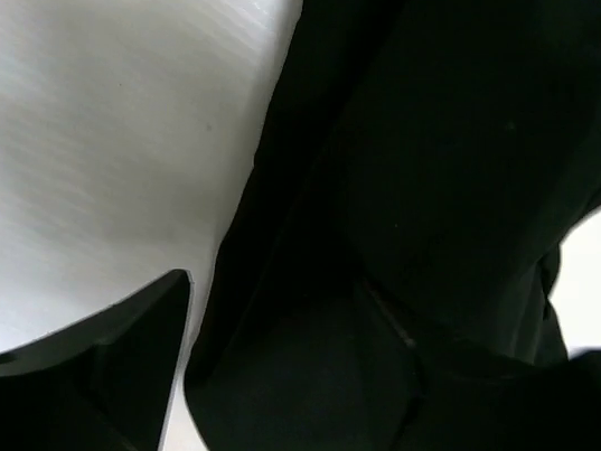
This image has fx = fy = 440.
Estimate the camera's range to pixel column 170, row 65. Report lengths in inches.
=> roughly 5.1 in
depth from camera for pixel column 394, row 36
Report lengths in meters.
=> roughly 0.124 m
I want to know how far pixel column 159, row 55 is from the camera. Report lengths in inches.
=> roughly 5.1 in
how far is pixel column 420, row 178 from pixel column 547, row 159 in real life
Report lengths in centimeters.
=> roughly 4.3 cm
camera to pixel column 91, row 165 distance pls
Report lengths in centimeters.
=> roughly 14.4 cm
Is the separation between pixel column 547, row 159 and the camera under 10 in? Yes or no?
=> yes
